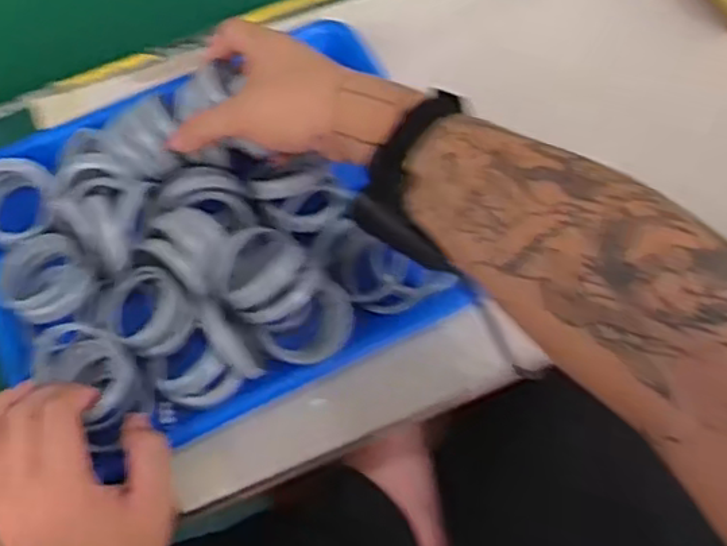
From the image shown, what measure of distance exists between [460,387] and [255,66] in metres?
0.254

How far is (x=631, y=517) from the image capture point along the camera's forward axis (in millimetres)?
724

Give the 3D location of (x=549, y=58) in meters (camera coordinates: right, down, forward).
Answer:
(0.168, -0.203, 0.788)

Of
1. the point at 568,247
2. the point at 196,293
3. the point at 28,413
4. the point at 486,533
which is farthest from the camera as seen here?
the point at 486,533

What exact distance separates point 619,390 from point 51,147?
1.330ft

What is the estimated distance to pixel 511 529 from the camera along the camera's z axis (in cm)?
82.6

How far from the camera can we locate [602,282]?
382 mm

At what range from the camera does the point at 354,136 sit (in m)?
0.477

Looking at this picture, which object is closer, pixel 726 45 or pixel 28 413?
pixel 28 413

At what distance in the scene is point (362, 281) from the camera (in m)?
0.576

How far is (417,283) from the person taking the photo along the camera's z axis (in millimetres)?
578

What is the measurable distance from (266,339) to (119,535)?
0.154 metres

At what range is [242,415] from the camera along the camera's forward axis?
1.732 ft

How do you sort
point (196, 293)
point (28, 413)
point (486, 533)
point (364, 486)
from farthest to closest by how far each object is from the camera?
1. point (486, 533)
2. point (364, 486)
3. point (196, 293)
4. point (28, 413)

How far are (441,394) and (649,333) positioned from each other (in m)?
0.210

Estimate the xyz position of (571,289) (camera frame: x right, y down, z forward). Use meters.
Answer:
(0.091, 0.006, 0.390)

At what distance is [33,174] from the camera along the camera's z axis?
0.535 m

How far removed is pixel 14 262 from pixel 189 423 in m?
0.168

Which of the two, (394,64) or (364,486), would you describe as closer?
(364,486)

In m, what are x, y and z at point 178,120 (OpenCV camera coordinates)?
(-0.130, -0.106, 0.539)

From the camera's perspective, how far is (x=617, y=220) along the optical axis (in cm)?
38.0

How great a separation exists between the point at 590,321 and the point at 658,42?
0.463 metres

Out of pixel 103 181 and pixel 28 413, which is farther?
pixel 103 181
